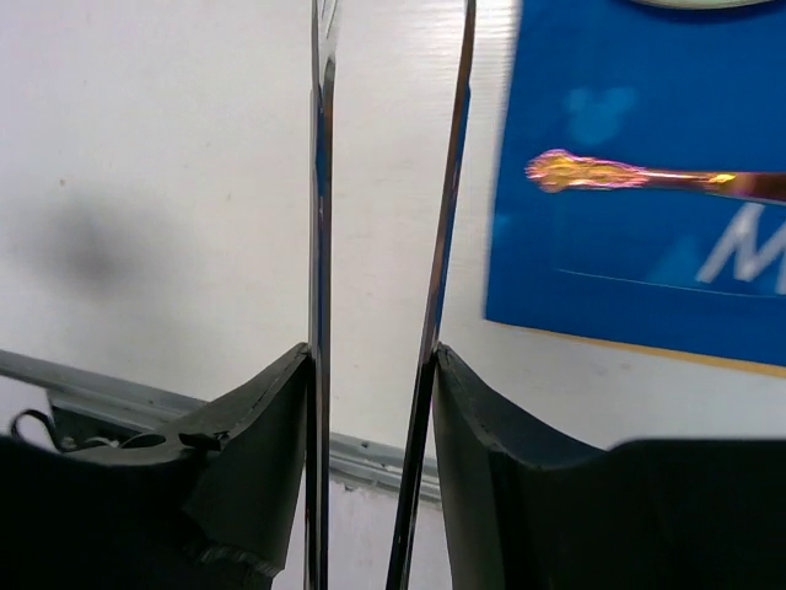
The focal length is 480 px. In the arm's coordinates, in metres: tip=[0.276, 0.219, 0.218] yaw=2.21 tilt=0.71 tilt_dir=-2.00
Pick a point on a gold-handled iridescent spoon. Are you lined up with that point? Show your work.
Gold-handled iridescent spoon: at (558, 171)
Going straight down, the gripper lands at: (497, 251)
Gap right in the image ≈ 0.035 m
Gap up in the image ≈ 0.054 m
Image right, in the arm's axes = (cos(yaw), sin(yaw)) = (cos(2.21), sin(2.21)) = (-0.597, 0.803)
Image up, in the arm's axes = (-sin(yaw), cos(yaw)) = (-0.803, -0.597)
Move = gap right × image right + gap up × image up = 0.035 × (-0.597, 0.803) + 0.054 × (-0.803, -0.597) = (-0.064, -0.004) m
New position = tip + move = (0.276, 0.219) + (-0.064, -0.004) = (0.212, 0.215) m
Distance to move = √((-0.064)² + (-0.004)²) = 0.064 m
Lined up (within 0.02 m)? 0.064 ≥ 0.02, so no
